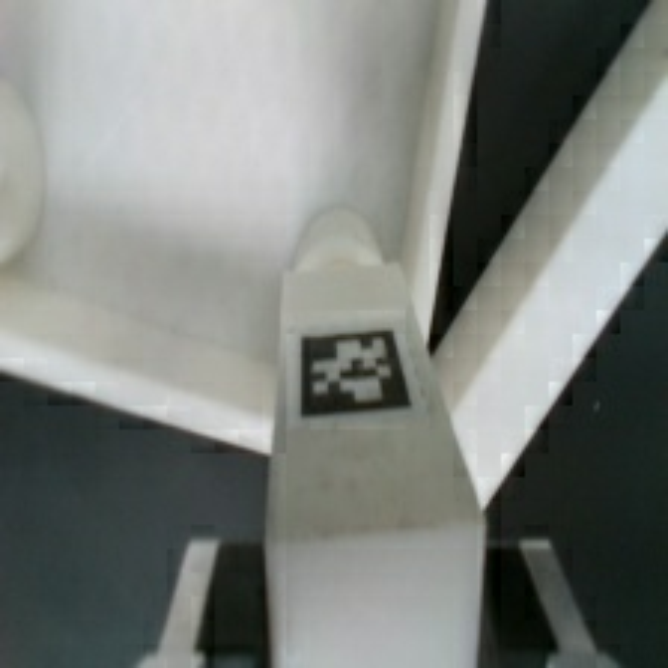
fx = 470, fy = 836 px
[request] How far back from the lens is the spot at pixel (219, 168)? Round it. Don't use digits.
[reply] fifteen centimetres
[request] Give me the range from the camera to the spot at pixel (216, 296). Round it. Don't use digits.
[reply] sixteen centimetres
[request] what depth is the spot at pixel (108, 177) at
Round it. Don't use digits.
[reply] fifteen centimetres
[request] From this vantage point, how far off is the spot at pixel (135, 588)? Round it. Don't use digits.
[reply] eighteen centimetres
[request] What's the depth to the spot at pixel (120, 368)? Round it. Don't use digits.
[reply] fifteen centimetres
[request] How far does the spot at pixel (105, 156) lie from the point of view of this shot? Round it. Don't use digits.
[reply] fifteen centimetres
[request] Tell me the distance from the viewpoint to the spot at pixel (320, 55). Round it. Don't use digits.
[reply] fifteen centimetres
